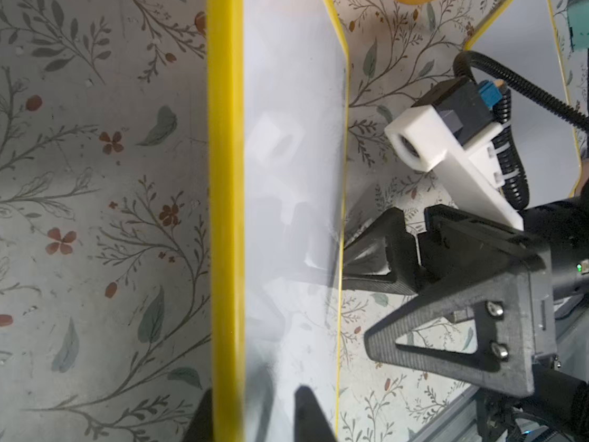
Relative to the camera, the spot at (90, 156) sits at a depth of 0.174 m.
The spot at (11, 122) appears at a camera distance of 0.152 m.
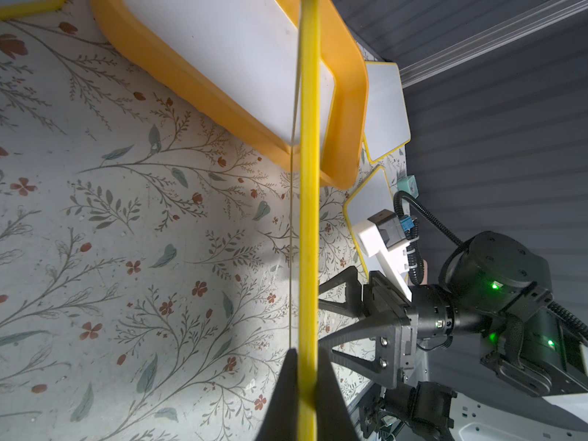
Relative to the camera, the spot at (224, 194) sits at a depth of 0.304 m.
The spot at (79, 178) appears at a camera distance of 0.212 m.
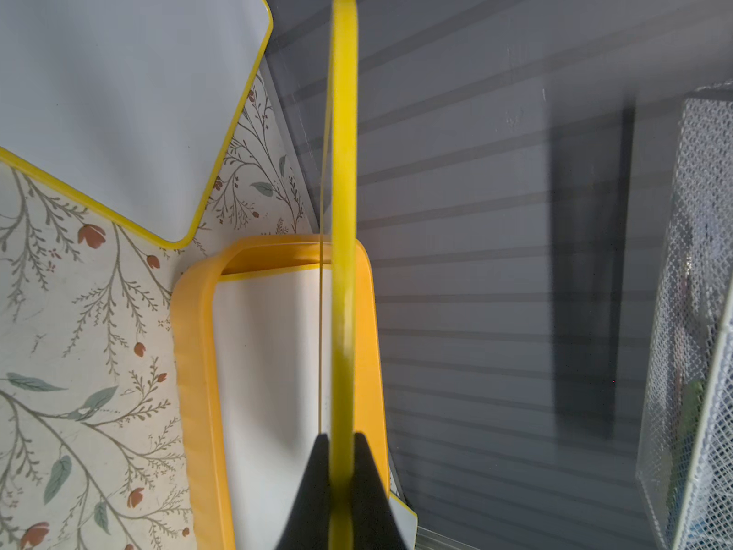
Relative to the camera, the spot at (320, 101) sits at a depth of 0.381 m.
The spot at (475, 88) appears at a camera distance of 0.320 m.
